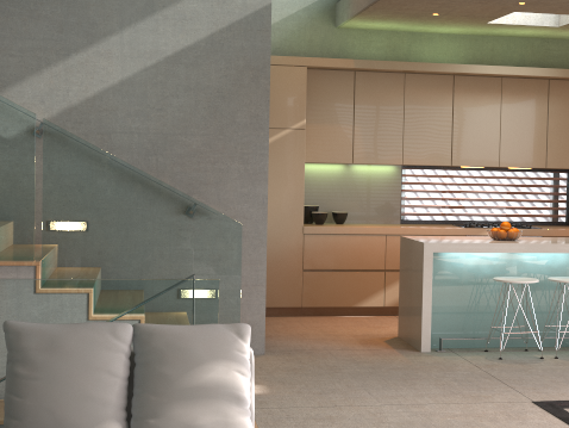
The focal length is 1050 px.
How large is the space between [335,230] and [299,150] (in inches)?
34.2

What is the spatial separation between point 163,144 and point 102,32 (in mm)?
956

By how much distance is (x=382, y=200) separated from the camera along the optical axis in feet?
36.7

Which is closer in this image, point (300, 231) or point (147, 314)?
point (147, 314)

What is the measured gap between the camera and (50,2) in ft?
26.4

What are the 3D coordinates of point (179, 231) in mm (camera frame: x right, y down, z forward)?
(-681, 116, 6931)

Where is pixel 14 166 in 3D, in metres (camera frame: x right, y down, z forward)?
(-1.69, -0.30, 6.77)

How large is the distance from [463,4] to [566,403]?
3.91m

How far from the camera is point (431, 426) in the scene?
6.12 meters

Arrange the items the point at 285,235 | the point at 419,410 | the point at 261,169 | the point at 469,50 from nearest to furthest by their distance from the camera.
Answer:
the point at 419,410 → the point at 261,169 → the point at 285,235 → the point at 469,50

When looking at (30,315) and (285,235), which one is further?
(285,235)

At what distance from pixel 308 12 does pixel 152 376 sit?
24.3ft

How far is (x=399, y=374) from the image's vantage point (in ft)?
25.0

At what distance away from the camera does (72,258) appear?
685 cm

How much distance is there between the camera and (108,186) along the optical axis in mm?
6856

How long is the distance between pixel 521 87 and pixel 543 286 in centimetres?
285

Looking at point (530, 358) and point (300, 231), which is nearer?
point (530, 358)

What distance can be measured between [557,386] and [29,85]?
4464mm

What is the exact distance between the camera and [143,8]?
813cm

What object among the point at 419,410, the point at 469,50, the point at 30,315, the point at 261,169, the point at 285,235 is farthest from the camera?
the point at 469,50

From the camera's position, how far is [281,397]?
6.85 metres

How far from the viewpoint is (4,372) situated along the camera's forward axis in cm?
474

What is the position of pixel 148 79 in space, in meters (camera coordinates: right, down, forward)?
(-1.04, -1.03, 8.17)
